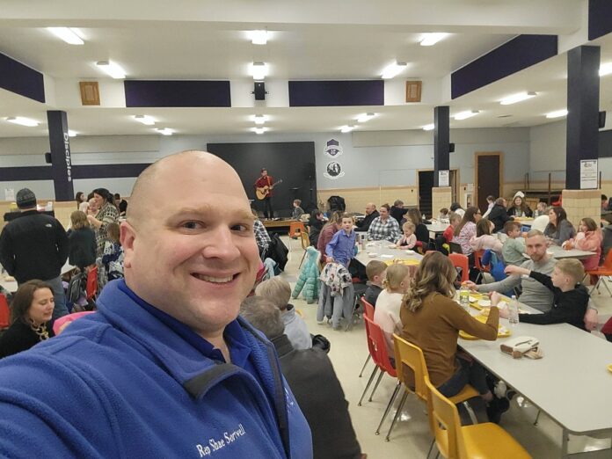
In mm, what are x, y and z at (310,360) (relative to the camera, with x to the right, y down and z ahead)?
(22, 586, 1822)

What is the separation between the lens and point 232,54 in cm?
660

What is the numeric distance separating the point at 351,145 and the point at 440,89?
5886 mm

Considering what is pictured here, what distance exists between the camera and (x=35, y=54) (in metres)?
6.30

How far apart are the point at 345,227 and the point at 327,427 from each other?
4117mm

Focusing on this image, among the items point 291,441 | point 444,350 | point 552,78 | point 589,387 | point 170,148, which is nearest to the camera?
point 291,441

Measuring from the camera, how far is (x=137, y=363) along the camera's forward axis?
2.00 ft

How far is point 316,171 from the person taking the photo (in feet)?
47.5

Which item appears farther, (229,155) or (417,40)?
(229,155)

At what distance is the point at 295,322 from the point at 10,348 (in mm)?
1785

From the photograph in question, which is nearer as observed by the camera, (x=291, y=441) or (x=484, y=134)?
(x=291, y=441)

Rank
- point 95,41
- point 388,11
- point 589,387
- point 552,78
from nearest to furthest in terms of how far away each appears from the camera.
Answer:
point 589,387 → point 388,11 → point 95,41 → point 552,78

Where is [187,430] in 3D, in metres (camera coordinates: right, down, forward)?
(-0.18, 0.30, 0.61)

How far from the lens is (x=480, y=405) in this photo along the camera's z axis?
2693mm

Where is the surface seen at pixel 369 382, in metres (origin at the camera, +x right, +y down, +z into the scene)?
(0.53, 1.26, 3.35)

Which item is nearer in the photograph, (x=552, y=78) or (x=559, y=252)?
(x=559, y=252)

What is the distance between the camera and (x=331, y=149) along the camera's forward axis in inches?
575

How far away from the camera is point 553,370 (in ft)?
7.25

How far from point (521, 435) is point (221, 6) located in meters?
4.75

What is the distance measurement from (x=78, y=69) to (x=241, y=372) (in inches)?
320

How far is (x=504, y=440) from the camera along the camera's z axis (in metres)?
2.09

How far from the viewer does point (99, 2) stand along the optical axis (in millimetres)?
4121

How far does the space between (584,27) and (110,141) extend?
42.8 ft
